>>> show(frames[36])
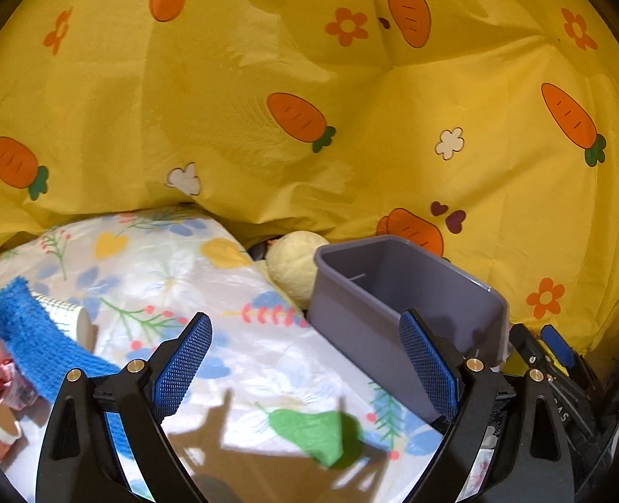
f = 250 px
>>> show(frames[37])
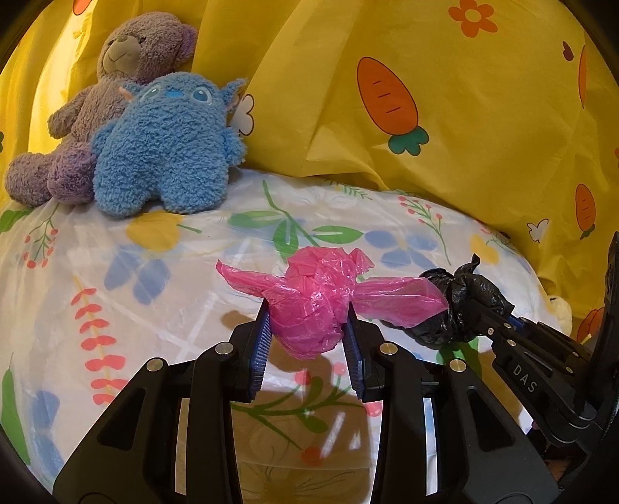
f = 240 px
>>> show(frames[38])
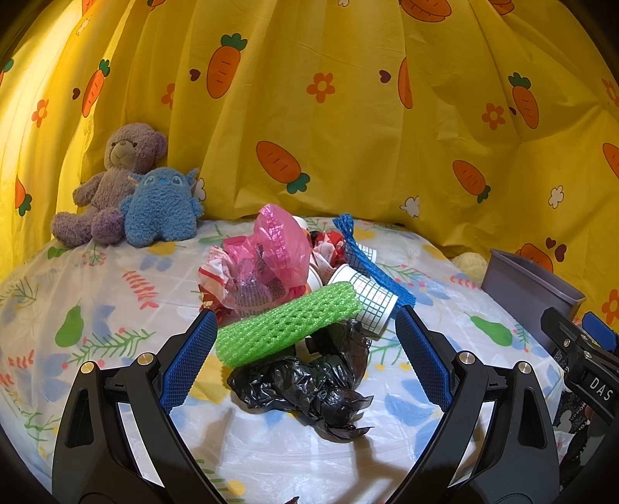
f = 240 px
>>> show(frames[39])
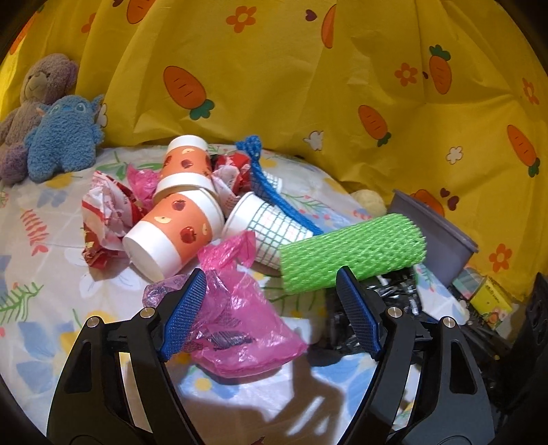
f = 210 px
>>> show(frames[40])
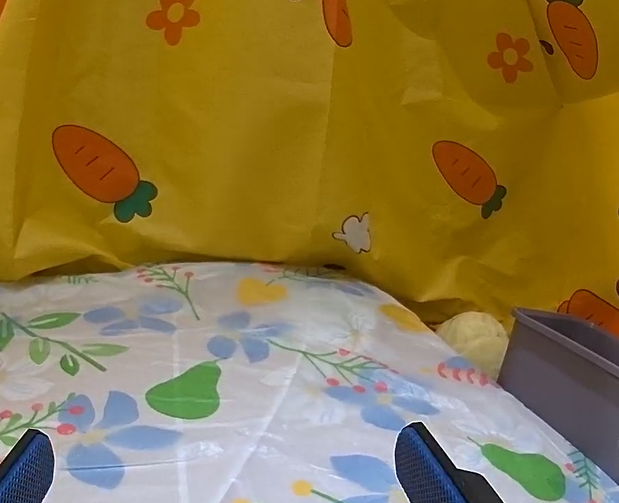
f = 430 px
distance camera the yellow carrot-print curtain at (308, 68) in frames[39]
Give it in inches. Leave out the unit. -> 14.2
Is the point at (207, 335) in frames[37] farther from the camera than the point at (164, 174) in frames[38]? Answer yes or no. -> No
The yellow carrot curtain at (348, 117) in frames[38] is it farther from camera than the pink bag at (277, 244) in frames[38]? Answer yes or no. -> Yes
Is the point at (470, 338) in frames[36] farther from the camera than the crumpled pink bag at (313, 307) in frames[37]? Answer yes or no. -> Yes
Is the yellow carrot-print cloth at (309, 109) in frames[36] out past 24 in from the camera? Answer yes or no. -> No
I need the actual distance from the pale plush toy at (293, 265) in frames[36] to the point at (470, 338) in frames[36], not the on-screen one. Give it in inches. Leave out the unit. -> 12.8
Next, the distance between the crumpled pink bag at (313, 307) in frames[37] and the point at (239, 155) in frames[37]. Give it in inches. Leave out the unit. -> 9.0
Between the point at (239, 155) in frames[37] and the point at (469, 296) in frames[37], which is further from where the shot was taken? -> point at (239, 155) in frames[37]
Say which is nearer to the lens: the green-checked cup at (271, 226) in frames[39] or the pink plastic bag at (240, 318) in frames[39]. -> pink plastic bag
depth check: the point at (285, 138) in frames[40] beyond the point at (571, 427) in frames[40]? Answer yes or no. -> Yes
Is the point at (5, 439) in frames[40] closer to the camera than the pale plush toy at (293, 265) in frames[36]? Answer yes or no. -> Yes
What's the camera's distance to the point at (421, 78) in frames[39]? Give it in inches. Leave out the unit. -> 16.6
